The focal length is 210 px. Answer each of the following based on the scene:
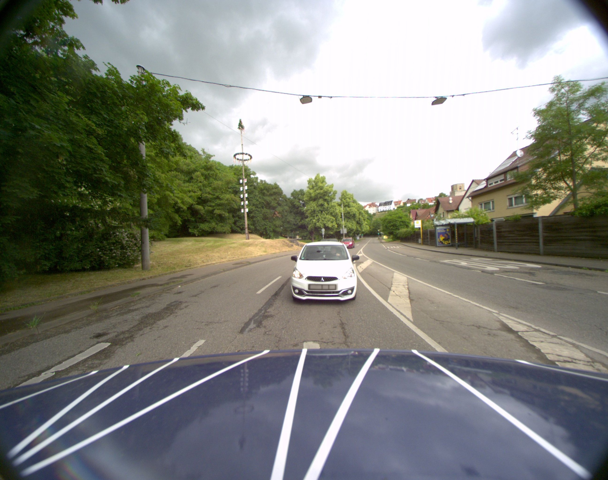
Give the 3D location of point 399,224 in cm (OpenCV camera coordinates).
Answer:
(2080, -401, 4725)

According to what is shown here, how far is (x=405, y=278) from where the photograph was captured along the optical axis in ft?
27.8

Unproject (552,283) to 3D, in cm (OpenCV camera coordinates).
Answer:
(793, 131, 685)

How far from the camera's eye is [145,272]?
9987mm

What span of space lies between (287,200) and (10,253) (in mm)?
60562

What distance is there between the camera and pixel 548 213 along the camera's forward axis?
2156cm

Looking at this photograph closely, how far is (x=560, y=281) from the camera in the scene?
6.95m

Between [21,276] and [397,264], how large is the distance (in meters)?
15.0

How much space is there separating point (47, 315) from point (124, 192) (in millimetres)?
3836

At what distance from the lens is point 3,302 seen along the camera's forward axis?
19.7 feet

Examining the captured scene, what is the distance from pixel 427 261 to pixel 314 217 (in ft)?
107

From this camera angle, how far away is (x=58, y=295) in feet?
21.7

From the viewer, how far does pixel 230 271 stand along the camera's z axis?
11.5 metres

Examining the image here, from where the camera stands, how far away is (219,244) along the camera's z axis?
25256 millimetres

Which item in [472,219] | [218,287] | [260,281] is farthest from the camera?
[472,219]

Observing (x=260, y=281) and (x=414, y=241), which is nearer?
(x=260, y=281)

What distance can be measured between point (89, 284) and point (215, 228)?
1431 inches

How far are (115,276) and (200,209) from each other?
2778 cm

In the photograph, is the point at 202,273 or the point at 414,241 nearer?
the point at 202,273

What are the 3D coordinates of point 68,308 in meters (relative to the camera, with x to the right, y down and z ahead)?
(-6.23, 1.74, 5.63)

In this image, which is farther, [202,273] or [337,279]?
[202,273]

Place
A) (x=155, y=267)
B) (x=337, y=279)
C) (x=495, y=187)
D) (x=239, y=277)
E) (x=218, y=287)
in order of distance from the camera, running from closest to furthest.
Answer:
(x=337, y=279) → (x=218, y=287) → (x=239, y=277) → (x=155, y=267) → (x=495, y=187)

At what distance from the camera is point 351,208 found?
57.9 meters
